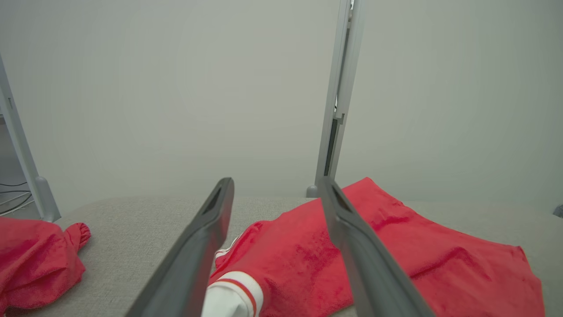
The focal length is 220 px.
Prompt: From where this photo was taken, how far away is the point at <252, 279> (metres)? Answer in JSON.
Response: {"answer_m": 0.172}

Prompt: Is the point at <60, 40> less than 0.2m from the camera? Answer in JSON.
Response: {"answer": false}

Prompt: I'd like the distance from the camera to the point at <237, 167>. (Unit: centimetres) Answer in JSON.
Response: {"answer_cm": 74.4}

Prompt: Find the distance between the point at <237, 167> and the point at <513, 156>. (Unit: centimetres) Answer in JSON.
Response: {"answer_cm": 103.0}

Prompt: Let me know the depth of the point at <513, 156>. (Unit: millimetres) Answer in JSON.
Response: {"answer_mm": 783}

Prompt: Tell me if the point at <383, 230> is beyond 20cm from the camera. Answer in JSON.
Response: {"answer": true}

